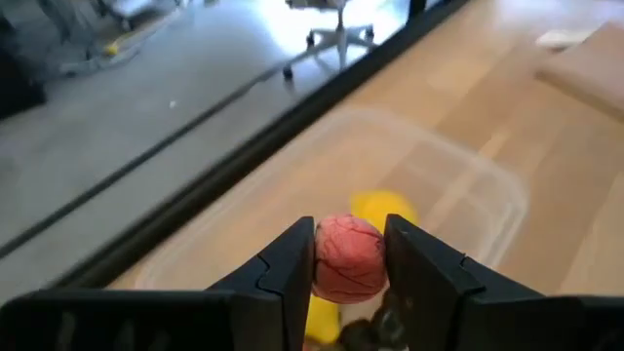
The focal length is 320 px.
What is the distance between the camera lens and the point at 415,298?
7.3 cm

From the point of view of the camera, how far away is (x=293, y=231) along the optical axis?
0.093 meters

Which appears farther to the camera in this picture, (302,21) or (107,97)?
(302,21)

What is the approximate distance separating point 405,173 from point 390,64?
0.170m

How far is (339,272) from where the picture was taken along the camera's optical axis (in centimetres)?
9.9

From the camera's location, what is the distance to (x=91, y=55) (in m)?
2.396

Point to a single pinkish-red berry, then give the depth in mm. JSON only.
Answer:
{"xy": [348, 257], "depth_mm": 99}

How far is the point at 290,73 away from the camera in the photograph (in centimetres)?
189.2

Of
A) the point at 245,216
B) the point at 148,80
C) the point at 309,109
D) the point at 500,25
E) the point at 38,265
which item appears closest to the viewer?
the point at 245,216

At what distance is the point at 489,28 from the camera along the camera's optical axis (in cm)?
41.0

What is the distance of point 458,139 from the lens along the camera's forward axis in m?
0.293

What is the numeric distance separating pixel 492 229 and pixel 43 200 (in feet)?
6.129

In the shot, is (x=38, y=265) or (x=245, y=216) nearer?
(x=245, y=216)

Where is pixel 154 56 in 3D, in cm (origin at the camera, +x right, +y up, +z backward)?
(-116.9, 89.4, -228.3)

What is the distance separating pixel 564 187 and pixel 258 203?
0.811 ft

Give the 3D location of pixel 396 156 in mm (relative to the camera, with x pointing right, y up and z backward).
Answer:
(74, 20, -288)

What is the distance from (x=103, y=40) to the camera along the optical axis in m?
2.528

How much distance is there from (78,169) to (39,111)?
746 millimetres
